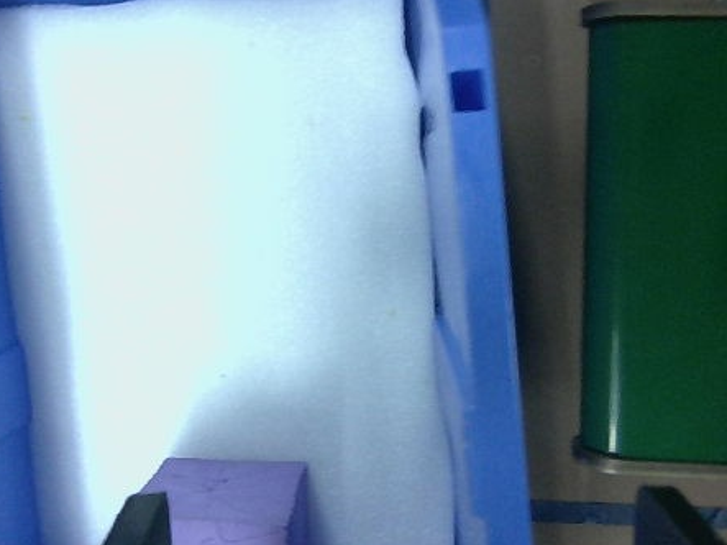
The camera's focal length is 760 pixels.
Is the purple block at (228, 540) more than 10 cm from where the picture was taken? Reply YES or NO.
YES
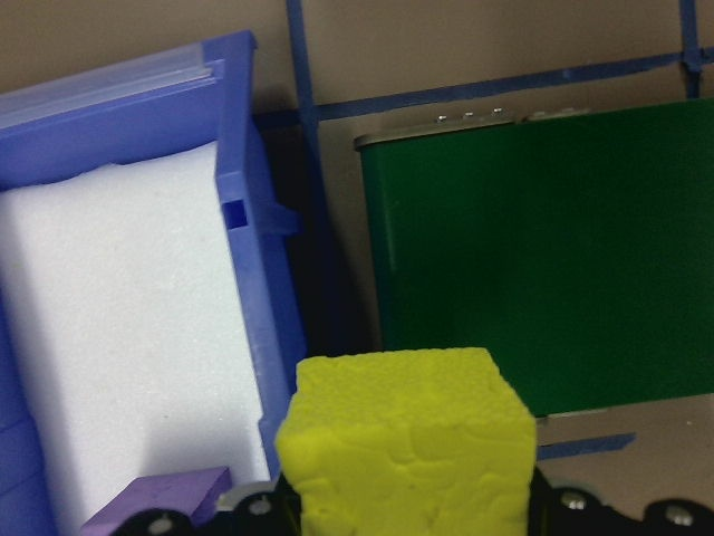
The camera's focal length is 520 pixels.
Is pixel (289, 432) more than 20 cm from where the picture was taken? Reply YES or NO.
NO
